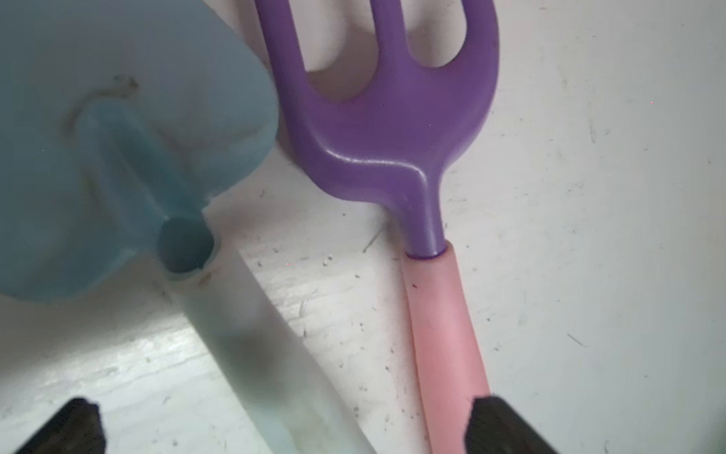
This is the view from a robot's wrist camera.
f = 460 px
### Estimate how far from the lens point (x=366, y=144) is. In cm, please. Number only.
13.1

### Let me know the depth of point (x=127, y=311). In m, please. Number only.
0.120

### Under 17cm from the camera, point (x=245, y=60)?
Yes

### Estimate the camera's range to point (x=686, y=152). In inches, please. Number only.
10.5

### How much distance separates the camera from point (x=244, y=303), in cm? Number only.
10.7

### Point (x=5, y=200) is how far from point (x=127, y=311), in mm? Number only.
48

